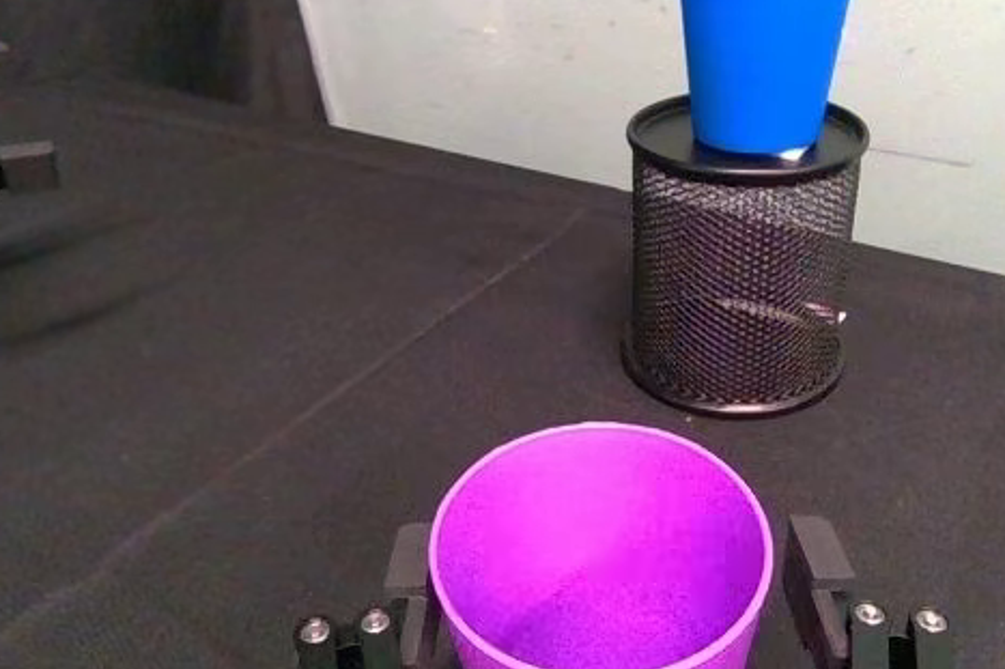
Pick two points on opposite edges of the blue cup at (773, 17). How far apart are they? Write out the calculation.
True size ≈ 5.1 cm
Edge pixels: (683, 17), (844, 17)
Size in the image = 844 - 683 = 161 px
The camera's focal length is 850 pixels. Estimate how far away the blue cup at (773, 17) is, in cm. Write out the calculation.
Depth = focal length · true size / size in the image = 850 · 5.1 / 161 = 26.9 cm
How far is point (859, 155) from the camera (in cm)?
28.2
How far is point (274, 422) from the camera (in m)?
0.323
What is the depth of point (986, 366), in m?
0.338
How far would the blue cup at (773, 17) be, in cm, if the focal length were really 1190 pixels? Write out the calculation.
Depth = focal length · true size / size in the image = 1190 · 5.1 / 161 = 37.7 cm
